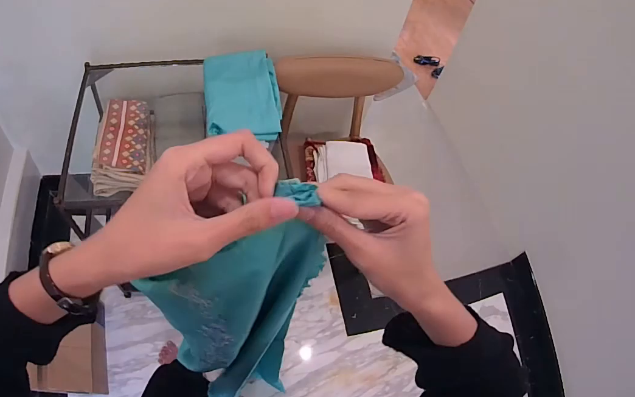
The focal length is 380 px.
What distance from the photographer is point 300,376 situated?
1.45m

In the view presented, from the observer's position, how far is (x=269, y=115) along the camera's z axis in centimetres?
93.4

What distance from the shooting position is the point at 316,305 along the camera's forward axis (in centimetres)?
160.7

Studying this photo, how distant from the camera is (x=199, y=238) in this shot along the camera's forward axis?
20.1 cm

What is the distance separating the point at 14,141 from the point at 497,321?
2.50 metres

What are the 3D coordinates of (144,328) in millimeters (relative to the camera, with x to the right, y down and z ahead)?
(-695, 571, 1396)

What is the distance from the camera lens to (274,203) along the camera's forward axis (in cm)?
21.0

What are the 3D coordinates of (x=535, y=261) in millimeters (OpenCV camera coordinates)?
(1184, 370, 1757)

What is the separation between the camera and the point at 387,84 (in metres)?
1.24

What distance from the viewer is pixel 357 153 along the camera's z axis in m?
1.28

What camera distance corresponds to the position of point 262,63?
40.22 inches

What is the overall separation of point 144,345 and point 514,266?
1.97m

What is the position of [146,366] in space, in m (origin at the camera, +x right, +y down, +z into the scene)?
(-0.637, 0.697, 1.280)

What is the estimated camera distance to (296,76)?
3.622 feet

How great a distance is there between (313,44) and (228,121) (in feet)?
1.28
